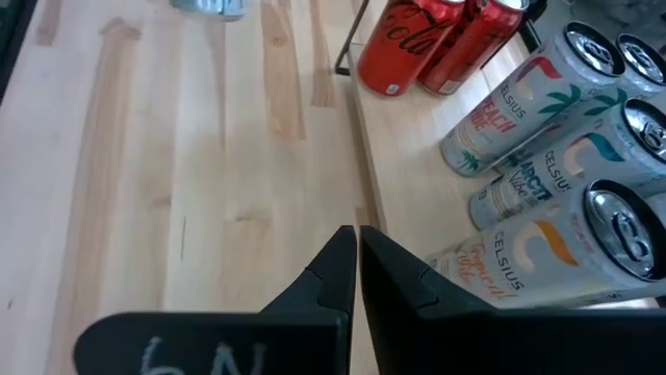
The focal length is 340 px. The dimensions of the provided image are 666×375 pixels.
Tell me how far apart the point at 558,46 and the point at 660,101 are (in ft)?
0.329

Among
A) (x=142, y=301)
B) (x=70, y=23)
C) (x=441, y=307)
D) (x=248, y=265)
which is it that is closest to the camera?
(x=441, y=307)

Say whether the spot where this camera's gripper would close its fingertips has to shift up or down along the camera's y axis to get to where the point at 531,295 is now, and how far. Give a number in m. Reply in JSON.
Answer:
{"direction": "down", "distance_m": 0.047}

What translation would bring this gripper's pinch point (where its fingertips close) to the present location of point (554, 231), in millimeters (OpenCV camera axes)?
(106, 6, 66)

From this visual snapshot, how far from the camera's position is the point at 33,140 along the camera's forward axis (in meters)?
0.287

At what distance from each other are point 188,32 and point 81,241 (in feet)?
0.848

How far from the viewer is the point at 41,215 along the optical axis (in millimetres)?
264

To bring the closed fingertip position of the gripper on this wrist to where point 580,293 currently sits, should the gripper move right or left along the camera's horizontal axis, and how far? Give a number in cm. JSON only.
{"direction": "right", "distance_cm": 12.1}

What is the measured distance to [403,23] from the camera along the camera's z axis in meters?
0.308

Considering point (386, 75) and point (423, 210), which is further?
point (386, 75)

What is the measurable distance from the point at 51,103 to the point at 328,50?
1.021 ft

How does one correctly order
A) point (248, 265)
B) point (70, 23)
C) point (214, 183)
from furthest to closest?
point (70, 23) → point (214, 183) → point (248, 265)

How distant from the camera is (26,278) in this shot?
24.3cm

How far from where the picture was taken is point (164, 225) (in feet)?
0.951

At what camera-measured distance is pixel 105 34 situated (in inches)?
14.00

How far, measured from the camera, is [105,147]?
30.3 centimetres

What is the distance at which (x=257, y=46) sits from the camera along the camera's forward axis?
16.44 inches

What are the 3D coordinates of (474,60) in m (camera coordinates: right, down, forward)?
(0.153, -0.133, 0.360)

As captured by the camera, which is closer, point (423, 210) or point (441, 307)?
point (441, 307)

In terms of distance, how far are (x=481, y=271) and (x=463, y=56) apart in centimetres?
23.9

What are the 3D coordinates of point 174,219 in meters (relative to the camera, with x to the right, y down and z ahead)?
(-0.137, 0.030, 0.295)

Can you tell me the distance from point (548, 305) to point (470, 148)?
0.168 m

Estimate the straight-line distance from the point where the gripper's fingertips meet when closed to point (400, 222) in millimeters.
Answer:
212

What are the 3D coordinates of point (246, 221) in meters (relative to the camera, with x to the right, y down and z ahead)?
(-0.079, 0.034, 0.314)

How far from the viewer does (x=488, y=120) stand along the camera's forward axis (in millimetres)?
305

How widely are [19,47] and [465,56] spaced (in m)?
0.441

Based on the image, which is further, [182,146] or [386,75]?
[386,75]
